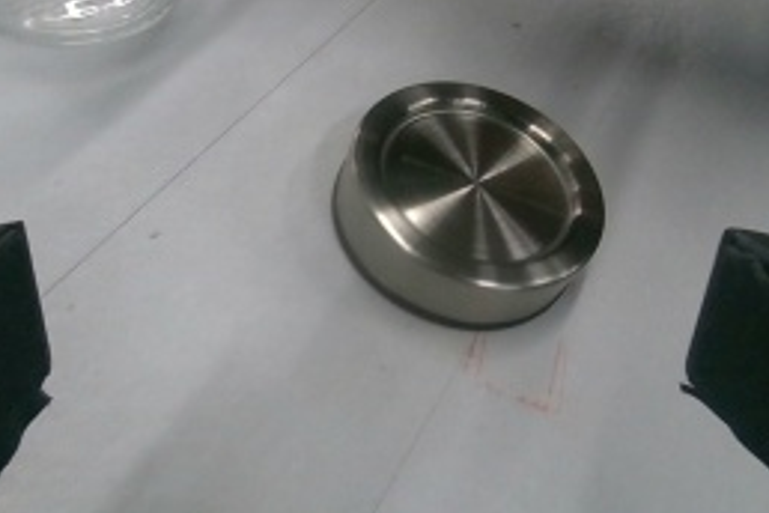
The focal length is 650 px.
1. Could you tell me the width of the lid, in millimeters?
About 69 mm.
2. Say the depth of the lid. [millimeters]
About 172 mm.
